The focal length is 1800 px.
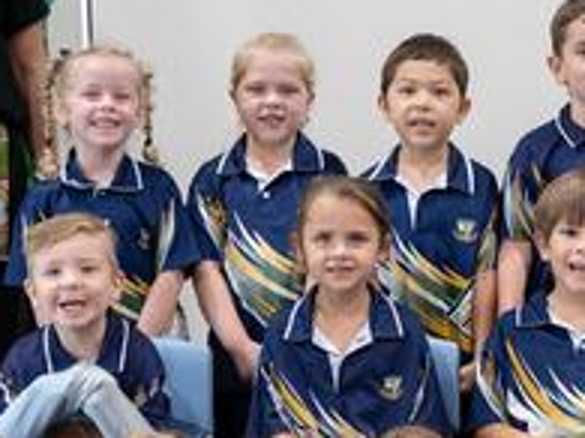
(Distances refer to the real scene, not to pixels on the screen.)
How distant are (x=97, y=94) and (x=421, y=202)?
616mm

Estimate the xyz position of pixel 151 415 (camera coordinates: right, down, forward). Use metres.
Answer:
(-0.24, 0.33, 3.10)

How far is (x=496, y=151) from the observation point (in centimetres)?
409

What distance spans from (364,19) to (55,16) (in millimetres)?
693

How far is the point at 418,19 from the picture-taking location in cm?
409

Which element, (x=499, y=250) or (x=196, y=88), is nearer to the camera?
(x=499, y=250)

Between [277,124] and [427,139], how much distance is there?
0.29 m

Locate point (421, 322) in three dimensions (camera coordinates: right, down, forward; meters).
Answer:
(0.24, 0.19, 3.33)

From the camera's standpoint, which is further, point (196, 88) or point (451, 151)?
point (196, 88)

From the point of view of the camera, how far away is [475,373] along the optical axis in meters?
3.19

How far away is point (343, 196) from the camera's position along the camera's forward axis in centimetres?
302

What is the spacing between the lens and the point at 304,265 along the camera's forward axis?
3.27 m

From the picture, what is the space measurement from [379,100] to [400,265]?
64 centimetres

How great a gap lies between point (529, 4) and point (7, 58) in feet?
3.96

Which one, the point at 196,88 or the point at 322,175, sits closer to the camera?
the point at 322,175

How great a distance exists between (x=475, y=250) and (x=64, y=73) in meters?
0.83

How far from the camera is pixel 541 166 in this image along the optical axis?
3.37m

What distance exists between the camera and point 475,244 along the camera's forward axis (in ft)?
11.0

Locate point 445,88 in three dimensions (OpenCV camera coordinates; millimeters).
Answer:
(285, -245, 3374)

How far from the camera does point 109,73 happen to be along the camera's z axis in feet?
10.9

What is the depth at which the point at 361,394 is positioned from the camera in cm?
304
